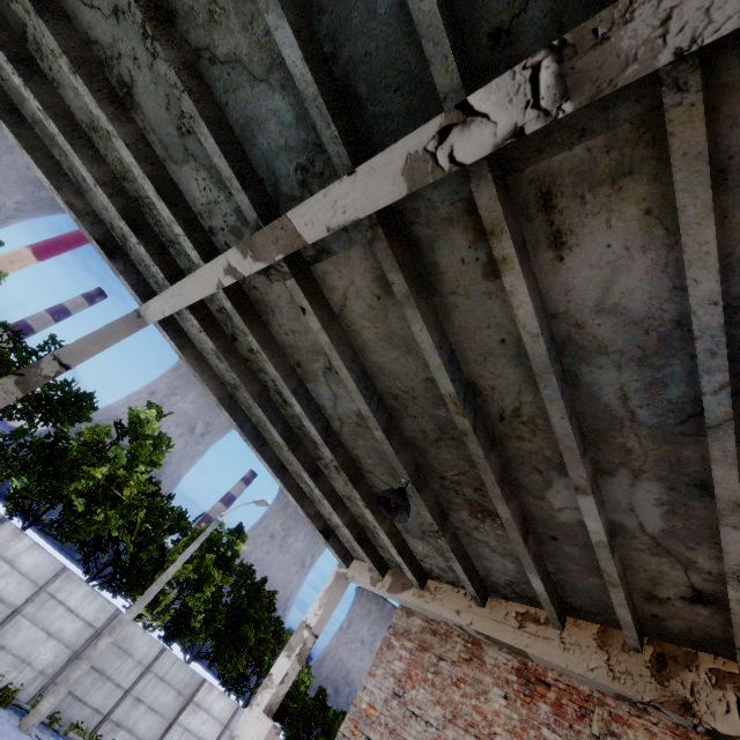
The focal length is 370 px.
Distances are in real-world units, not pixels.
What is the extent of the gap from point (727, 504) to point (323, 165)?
4.73 m

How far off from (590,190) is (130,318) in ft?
20.3

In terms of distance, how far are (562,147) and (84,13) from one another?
4802mm

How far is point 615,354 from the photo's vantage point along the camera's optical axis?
3.22m

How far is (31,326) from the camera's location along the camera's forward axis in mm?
76938

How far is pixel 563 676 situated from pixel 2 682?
19312 millimetres

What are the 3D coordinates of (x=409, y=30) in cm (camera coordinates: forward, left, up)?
(260, -28, 238)

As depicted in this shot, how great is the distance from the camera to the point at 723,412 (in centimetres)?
281

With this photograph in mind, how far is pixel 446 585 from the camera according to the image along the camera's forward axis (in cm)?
720

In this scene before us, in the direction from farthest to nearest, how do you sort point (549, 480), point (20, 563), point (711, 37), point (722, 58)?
point (20, 563), point (549, 480), point (722, 58), point (711, 37)

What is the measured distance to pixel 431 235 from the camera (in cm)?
337

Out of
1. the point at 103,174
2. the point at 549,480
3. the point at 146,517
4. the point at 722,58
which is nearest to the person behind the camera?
the point at 722,58

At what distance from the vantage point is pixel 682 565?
167 inches

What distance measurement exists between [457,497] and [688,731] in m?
4.11

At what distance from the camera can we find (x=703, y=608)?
4.48 metres

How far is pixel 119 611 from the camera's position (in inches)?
637

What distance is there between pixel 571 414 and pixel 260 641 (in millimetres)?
25768

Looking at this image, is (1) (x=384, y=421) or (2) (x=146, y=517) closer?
(1) (x=384, y=421)

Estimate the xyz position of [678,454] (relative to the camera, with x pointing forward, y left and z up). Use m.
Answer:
(3.49, -2.91, -0.80)

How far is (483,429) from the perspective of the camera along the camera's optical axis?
434 cm

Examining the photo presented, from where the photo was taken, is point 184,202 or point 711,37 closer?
point 711,37

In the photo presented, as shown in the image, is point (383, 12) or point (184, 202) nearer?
point (383, 12)

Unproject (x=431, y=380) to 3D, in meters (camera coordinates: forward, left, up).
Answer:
(4.39, -0.73, -0.13)
